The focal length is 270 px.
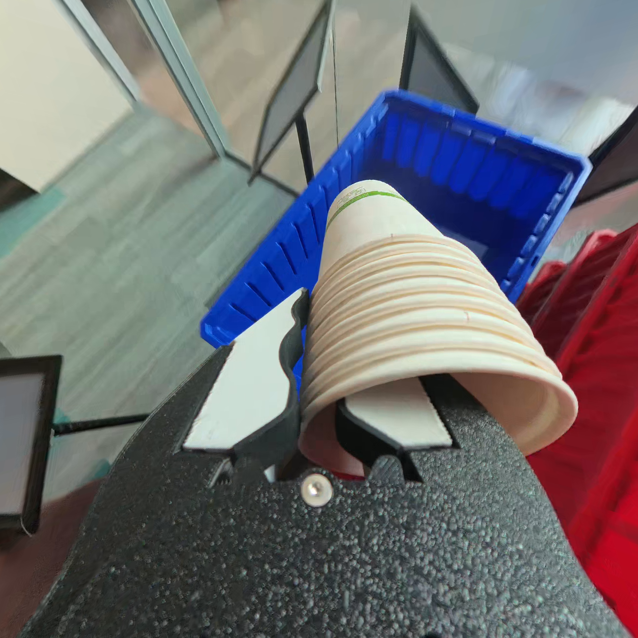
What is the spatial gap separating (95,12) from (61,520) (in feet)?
12.330

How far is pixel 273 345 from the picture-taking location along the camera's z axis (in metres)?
0.095

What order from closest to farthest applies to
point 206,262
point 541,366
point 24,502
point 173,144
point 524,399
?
point 541,366, point 524,399, point 24,502, point 206,262, point 173,144

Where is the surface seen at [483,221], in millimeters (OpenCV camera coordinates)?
(264, -157, 431)

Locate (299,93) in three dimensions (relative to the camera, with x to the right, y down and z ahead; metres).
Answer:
(-0.035, -0.409, 0.486)

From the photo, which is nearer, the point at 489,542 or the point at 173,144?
the point at 489,542

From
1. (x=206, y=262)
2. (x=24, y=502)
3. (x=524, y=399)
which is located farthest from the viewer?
(x=206, y=262)

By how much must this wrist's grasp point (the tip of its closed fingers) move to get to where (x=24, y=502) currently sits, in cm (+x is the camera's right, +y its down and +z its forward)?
(-41.3, 27.2, 22.3)

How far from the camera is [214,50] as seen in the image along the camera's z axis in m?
2.086

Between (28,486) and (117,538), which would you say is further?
(28,486)

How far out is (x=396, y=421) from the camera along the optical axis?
69 millimetres

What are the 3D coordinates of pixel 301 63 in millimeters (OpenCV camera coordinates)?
(-34, -505, 530)

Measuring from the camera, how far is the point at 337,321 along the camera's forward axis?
3.54 inches

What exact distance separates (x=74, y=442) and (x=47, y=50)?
7.281 ft

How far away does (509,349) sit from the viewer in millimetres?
68

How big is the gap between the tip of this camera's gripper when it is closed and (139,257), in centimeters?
192.0

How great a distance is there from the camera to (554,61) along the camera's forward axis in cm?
54.6

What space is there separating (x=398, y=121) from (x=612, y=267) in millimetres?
322

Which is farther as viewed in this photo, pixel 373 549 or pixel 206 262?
pixel 206 262

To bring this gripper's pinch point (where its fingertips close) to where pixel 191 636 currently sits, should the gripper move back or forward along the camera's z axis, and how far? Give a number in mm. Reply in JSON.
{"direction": "back", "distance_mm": 117}

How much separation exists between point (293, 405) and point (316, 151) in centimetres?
198.5

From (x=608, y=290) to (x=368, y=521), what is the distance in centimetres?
36.5

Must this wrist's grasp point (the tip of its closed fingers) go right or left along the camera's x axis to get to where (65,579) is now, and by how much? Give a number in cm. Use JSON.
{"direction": "left", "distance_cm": 4.1}

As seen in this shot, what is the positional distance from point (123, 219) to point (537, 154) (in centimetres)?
216.1

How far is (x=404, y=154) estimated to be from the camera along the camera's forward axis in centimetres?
42.4

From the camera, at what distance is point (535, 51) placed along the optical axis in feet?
1.827

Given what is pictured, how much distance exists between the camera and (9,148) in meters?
1.646
